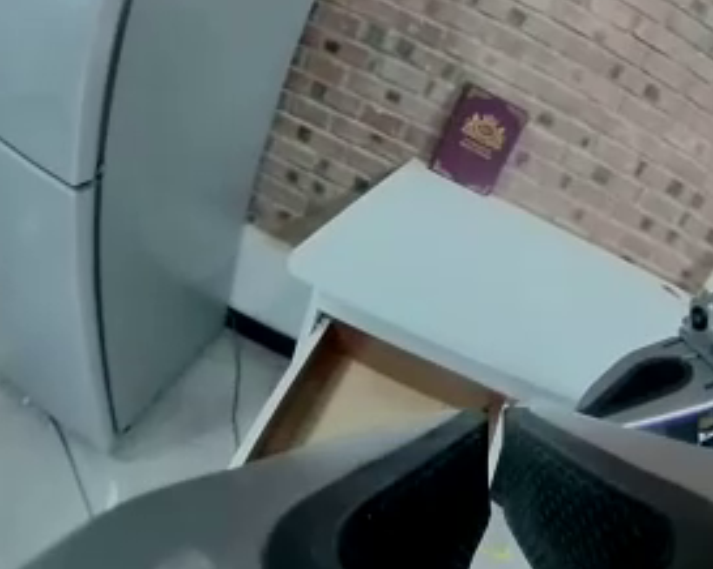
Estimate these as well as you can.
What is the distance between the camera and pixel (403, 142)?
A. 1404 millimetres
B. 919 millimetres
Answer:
B. 919 millimetres
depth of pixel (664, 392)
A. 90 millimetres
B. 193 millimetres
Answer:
B. 193 millimetres
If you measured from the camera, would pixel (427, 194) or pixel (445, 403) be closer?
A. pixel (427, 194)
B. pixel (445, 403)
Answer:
B. pixel (445, 403)
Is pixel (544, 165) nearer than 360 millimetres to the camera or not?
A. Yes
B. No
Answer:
B. No
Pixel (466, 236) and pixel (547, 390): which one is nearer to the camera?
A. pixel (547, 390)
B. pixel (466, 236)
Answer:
A. pixel (547, 390)
